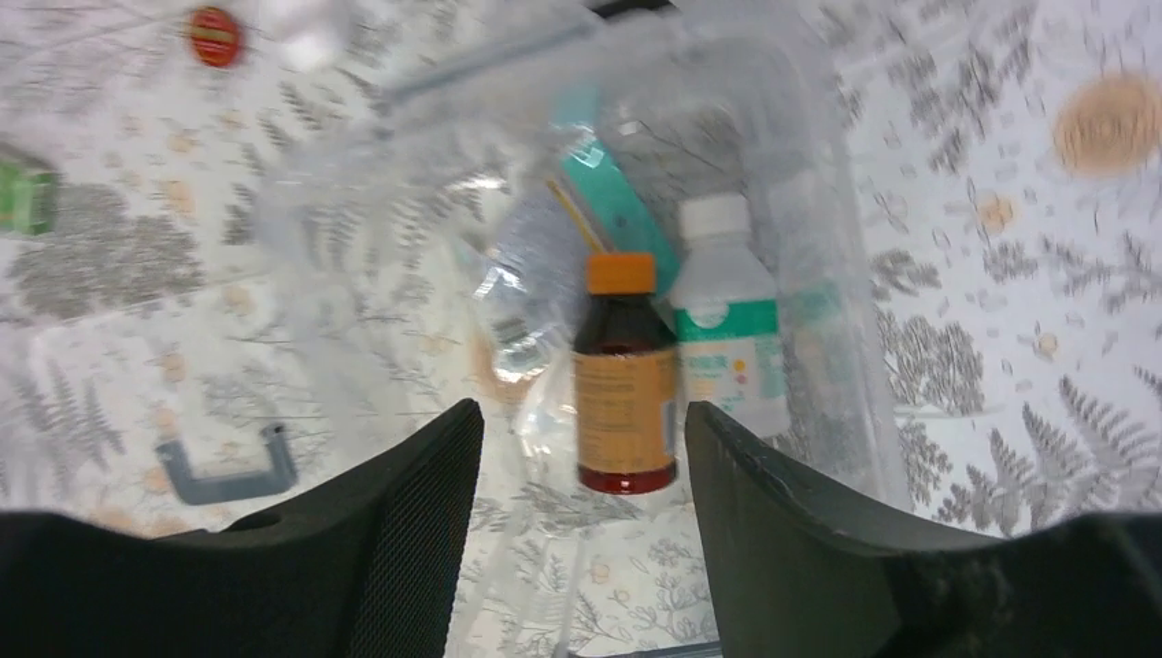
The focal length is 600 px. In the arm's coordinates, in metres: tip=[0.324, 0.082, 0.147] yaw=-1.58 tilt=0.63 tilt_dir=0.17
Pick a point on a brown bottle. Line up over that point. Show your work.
Brown bottle: pixel (626, 343)
Going straight down, the gripper lands at: (619, 318)
Error right in the image ≈ 0.004 m
Error up in the image ≈ -0.010 m
Image right, in the arm's axes = (cos(yaw), sin(yaw)) = (cos(-1.58), sin(-1.58)) = (-0.009, -1.000)
Image up, in the arm's axes = (-sin(yaw), cos(yaw)) = (1.000, -0.009)
Move = error right × image right + error up × image up = 0.004 × (-0.009, -1.000) + (-0.010) × (1.000, -0.009) = (-0.010, -0.004) m
Goal = tip + move = (0.324, 0.082) + (-0.010, -0.004) = (0.314, 0.078) m
Distance to move = √((-0.010)² + (-0.004)²) = 0.011 m
Lined up to begin with (within 0.02 m)? 0.011 < 0.02, so yes
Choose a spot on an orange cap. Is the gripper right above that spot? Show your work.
Orange cap: pixel (622, 274)
Going straight down, the gripper lands at: (619, 318)
Error right in the image ≈ 0.002 m
Error up in the image ≈ 0.017 m
Image right, in the arm's axes = (cos(yaw), sin(yaw)) = (cos(-1.58), sin(-1.58)) = (-0.009, -1.000)
Image up, in the arm's axes = (-sin(yaw), cos(yaw)) = (1.000, -0.009)
Move = error right × image right + error up × image up = 0.002 × (-0.009, -1.000) + 0.017 × (1.000, -0.009) = (0.017, -0.002) m
Goal = tip + move = (0.324, 0.082) + (0.017, -0.002) = (0.341, 0.080) m
Distance to move = √(0.017² + (-0.002)²) = 0.017 m
Lined up (within 0.02 m)? 0.017 < 0.02, so yes
